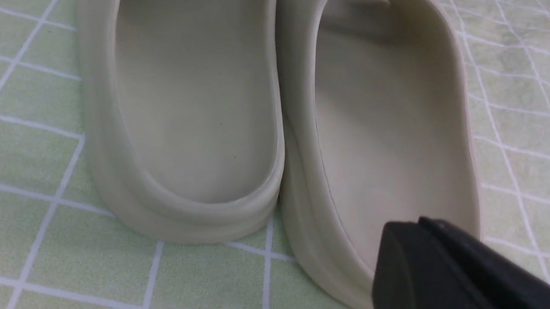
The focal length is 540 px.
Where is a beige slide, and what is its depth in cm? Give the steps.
Pixel: (383, 106)
Edge pixels: (285, 137), (468, 132)
Size in the image = √((468 - 285)² + (137 - 132)²) = 183 px
Real size ≈ 9.3 cm
Distance = focal length × real size / size in the image = 540 × 9.3 / 183 = 27.4 cm
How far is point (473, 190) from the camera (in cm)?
24.6
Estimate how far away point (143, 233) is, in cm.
22.5
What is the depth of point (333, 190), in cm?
24.8
